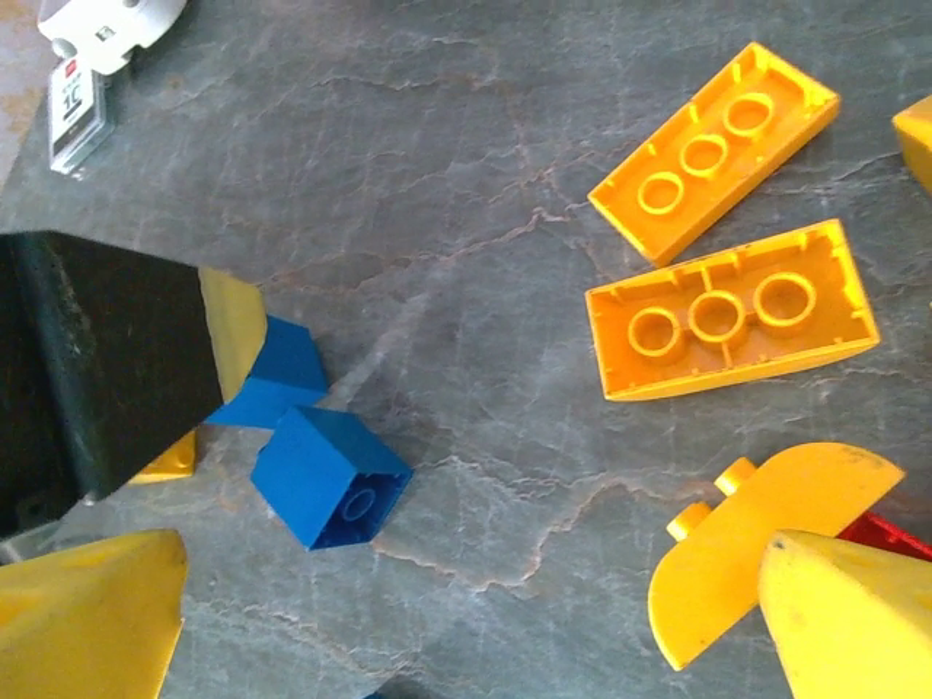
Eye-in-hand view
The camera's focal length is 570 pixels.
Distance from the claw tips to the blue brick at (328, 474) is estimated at 10.0 centimeters.
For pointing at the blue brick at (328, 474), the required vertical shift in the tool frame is down.
